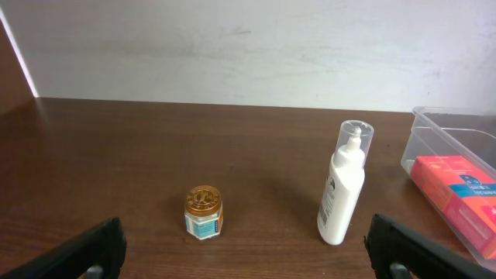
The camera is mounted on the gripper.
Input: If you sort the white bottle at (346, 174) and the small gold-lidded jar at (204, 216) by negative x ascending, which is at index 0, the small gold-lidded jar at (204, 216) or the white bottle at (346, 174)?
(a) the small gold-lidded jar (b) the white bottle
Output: (b) the white bottle
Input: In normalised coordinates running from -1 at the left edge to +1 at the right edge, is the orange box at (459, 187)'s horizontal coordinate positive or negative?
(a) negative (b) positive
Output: (b) positive
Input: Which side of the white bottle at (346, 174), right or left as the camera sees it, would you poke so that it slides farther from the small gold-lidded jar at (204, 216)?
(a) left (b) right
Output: (a) left
